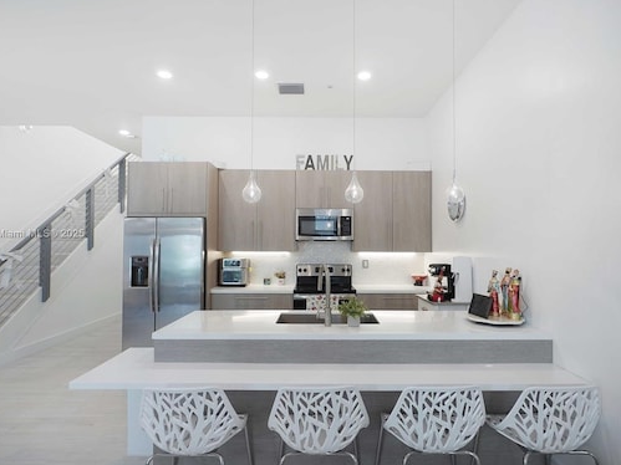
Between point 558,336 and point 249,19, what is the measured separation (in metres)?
3.13

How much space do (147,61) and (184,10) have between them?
1.01m

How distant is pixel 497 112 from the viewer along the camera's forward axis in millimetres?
3203

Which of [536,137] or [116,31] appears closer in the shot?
[536,137]

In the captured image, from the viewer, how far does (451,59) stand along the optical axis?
3621mm

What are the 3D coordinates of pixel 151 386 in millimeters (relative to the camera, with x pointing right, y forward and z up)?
(-825, 2063, -800)

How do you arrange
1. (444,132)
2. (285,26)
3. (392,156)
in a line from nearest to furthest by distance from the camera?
1. (285,26)
2. (444,132)
3. (392,156)

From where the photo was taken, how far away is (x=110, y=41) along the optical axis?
3.43 metres

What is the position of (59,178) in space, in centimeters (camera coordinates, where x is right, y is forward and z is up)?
(-431, 689, 93)

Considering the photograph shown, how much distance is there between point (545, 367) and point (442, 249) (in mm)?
2298

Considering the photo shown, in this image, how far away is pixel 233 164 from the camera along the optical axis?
5333 millimetres

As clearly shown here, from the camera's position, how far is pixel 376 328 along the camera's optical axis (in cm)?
258

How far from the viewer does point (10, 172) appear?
5.94m

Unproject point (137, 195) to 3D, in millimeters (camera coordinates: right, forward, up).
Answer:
(-2041, 4713, 433)

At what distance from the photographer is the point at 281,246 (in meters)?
5.05

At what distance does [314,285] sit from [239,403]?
2615mm

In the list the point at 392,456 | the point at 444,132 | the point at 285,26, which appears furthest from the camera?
the point at 444,132

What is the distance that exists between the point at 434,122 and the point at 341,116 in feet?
4.02

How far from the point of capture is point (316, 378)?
84.7 inches

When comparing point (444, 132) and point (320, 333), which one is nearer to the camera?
point (320, 333)

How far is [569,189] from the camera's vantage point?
228 cm

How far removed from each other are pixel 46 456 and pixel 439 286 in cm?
338
